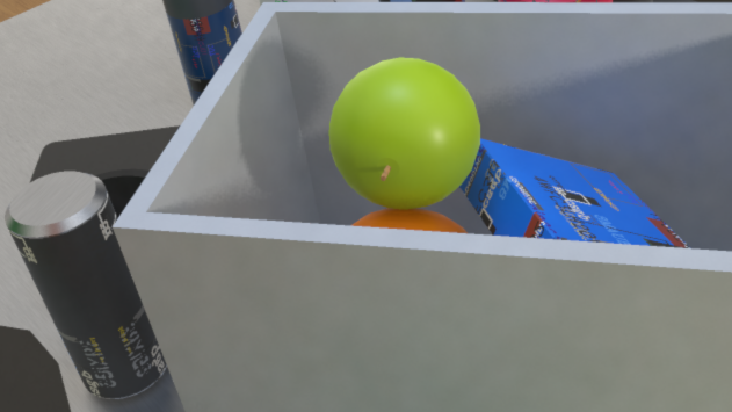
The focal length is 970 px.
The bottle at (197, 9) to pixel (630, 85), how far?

34.6 cm

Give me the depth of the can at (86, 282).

50.8 cm

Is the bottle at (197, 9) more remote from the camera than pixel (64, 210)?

Yes

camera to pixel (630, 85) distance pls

52.5 cm

